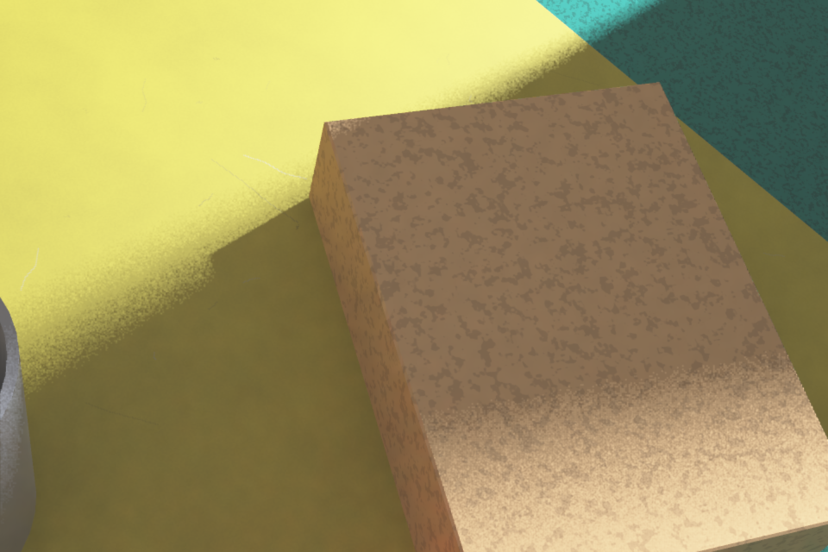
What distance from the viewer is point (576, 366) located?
43.0 cm

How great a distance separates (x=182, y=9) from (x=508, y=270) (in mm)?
184

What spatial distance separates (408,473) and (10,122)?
0.20m

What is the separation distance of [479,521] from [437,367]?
0.166 feet

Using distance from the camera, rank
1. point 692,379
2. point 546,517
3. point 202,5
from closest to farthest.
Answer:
1. point 546,517
2. point 692,379
3. point 202,5

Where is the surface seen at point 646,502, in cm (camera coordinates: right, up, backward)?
(6.9, -6.8, -40.9)

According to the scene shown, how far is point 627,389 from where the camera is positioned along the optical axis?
42.9 centimetres

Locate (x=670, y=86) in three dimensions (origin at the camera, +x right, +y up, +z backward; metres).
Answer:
(0.106, 0.078, -0.564)

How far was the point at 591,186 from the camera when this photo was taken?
46.9 cm

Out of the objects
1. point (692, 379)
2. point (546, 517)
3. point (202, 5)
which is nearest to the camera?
point (546, 517)

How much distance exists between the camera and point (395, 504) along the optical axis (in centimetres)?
44.3

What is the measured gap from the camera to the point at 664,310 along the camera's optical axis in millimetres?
448

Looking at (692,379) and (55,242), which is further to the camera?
(55,242)

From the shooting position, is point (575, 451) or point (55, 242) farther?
point (55, 242)

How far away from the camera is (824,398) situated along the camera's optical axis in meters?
0.50

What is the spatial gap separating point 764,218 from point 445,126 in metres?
0.14

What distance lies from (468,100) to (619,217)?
0.10m

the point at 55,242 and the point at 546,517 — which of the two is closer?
the point at 546,517

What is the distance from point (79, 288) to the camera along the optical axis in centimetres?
46.4

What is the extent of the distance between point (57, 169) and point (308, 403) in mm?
126

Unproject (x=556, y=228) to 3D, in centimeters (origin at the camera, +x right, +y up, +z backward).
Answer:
(4.8, 1.6, -45.7)

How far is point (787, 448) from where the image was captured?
42.8cm

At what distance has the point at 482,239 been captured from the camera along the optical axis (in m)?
0.45
